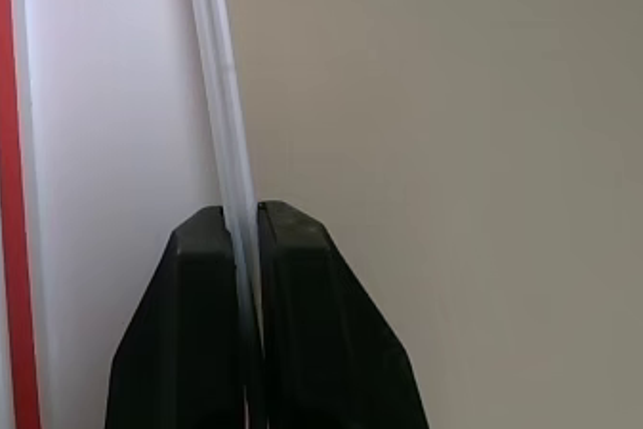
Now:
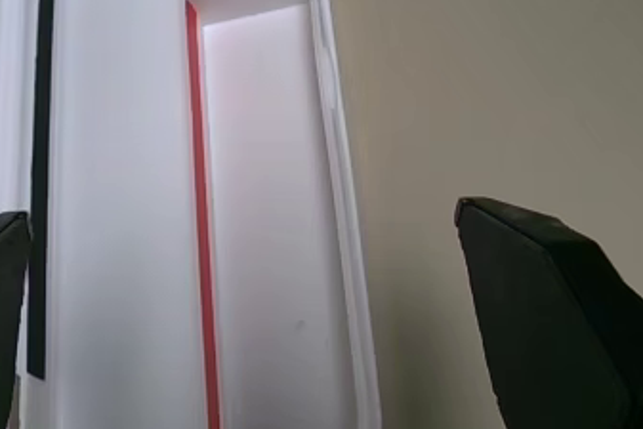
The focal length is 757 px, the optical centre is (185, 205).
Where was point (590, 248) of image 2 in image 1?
on the gripper
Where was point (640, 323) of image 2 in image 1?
on the gripper
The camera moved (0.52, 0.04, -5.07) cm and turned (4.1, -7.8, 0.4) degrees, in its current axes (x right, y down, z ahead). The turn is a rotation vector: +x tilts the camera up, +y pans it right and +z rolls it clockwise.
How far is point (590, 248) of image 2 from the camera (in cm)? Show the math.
Same point in image 1: it moves with the camera, so can't triangulate
Depth ≈ 9.6 cm
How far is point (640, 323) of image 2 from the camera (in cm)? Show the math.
Same point in image 1: it moves with the camera, so can't triangulate
Depth ≈ 8.3 cm
